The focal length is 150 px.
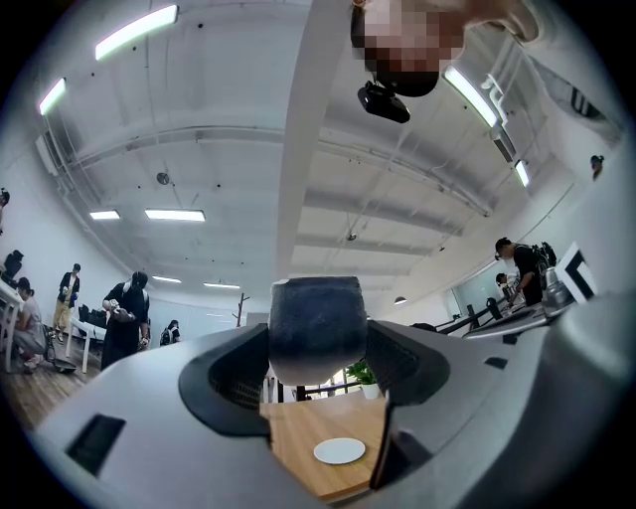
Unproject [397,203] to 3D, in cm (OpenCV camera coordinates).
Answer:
(192.3, -120.6, 326.5)

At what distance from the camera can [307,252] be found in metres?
4.726

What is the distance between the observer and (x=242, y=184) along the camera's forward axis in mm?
2619

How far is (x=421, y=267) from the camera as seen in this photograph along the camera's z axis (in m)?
5.955

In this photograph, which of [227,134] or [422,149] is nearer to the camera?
[227,134]

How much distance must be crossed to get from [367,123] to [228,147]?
2196 mm

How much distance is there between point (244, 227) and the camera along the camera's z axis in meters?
3.604

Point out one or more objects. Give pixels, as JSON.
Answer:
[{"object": "plate", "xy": [339, 451]}]

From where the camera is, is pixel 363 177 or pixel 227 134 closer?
pixel 227 134

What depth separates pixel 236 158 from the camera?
2148mm

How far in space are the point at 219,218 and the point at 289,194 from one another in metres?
3.076

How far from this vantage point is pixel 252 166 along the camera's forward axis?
2.340 metres

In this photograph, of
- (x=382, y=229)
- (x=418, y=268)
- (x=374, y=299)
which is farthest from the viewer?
(x=374, y=299)

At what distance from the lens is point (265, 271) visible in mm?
5584

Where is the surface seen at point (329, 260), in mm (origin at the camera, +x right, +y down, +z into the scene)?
(401, 270, 5256)

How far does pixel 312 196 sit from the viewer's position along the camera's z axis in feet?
9.932

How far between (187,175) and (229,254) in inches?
111.32

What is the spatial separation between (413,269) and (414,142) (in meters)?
5.926
